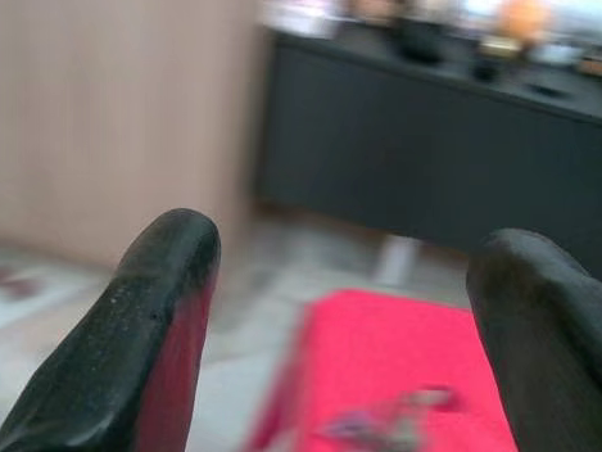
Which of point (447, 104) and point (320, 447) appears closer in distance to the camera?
point (320, 447)

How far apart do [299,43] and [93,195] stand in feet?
1.481

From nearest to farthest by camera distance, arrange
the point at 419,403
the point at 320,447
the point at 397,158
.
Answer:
the point at 320,447, the point at 419,403, the point at 397,158

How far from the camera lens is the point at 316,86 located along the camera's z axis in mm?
903

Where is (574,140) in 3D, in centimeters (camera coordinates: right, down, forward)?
(46.8, -14.6, 87.8)

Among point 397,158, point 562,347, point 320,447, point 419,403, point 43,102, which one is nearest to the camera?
point 562,347

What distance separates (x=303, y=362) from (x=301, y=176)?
564 millimetres

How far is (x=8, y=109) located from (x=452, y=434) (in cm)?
83.6

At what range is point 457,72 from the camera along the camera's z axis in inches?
34.81

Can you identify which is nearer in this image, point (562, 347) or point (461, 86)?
point (562, 347)

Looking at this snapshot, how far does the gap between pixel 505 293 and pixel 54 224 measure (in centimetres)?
102.4

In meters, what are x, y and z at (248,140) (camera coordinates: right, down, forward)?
(-0.100, -0.161, 0.981)

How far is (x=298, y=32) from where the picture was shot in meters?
0.866

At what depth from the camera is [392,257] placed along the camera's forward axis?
1.204 metres

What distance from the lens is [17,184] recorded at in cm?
94.3

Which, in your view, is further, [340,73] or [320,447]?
[340,73]

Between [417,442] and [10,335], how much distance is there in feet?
2.633

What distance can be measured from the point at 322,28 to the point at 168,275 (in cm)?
87.5

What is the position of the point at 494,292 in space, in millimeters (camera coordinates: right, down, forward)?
(35, 12, 93)

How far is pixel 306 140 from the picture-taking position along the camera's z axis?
0.966 metres

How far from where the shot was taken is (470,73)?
892 millimetres

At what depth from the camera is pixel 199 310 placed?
92 millimetres

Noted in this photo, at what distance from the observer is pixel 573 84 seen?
0.967 metres
